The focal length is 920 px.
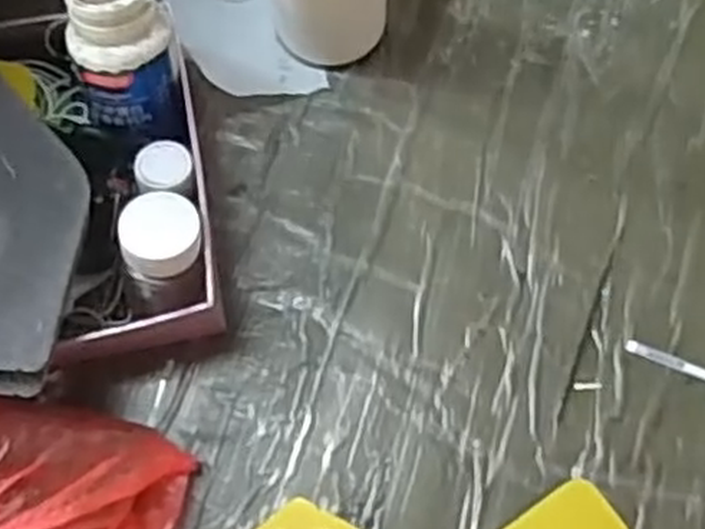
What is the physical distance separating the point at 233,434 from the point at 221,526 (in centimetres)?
4.2

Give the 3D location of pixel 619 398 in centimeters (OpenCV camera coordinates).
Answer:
(13.2, 6.4, 46.9)

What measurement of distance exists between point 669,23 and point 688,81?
0.124 ft

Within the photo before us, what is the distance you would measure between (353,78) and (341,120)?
0.027m

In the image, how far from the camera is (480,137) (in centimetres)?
51.0

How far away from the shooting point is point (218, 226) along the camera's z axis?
1.639 feet

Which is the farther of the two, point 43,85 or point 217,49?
point 217,49

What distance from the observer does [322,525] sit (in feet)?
1.478

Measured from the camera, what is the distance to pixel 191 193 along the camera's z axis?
0.442 meters

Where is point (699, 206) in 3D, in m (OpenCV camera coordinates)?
(0.186, -0.032, 0.498)

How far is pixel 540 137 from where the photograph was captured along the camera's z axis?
1.671 feet

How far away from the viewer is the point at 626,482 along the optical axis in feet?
1.502

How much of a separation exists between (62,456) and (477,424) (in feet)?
0.643

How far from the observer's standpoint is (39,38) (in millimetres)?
468

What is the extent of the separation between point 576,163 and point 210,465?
24.9cm

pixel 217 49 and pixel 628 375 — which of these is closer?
pixel 628 375

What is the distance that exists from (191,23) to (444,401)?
25.8cm

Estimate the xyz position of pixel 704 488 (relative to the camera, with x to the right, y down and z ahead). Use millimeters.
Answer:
(167, 104, 458)

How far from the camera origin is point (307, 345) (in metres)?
0.479

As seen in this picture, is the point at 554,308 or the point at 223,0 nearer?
the point at 554,308

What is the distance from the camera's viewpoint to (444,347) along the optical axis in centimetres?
47.8
